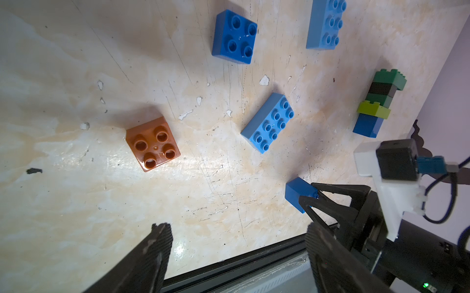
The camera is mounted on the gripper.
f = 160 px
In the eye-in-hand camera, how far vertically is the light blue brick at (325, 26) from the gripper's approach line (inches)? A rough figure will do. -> 4 in up
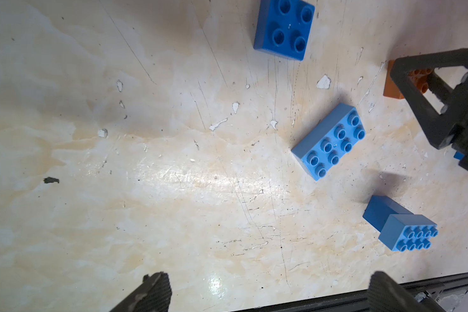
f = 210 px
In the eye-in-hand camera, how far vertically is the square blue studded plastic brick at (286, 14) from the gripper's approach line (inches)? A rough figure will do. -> 4 in up
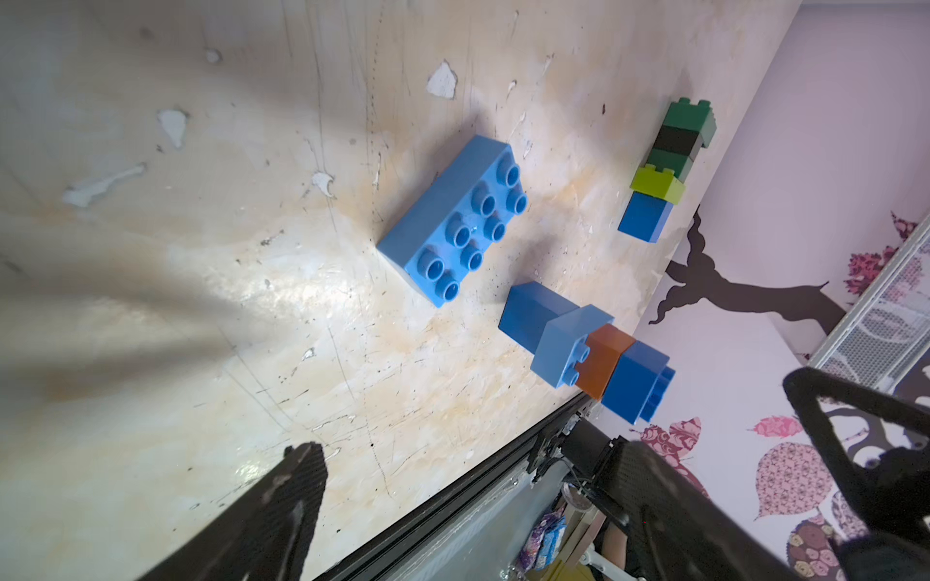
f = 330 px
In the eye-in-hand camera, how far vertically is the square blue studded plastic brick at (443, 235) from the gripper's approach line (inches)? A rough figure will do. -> 2 in up
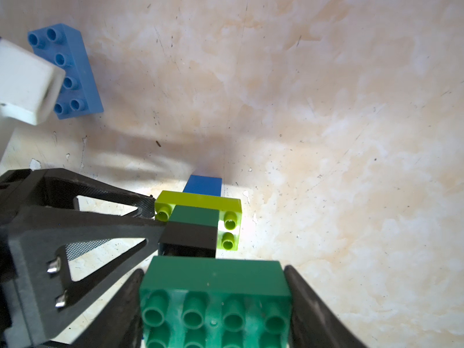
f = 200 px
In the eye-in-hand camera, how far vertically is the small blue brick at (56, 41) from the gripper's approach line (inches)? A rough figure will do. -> 4 in up
